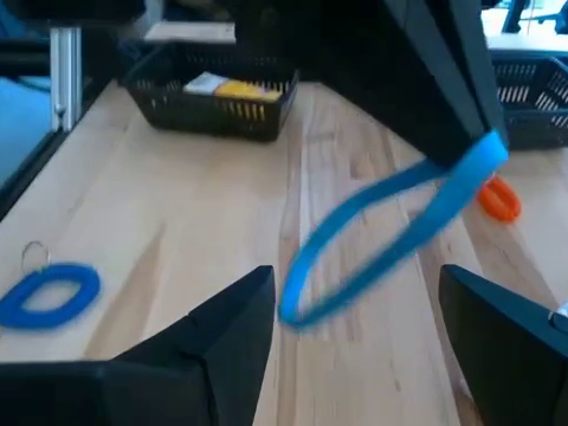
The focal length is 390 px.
How close are the fingertips to the basket at pixel (x=182, y=111), distance-wise in millimeters? Roughly is fine. Use a full sentence. Measured at the fingertips, my distance to the basket at pixel (x=182, y=111) is 308 mm.
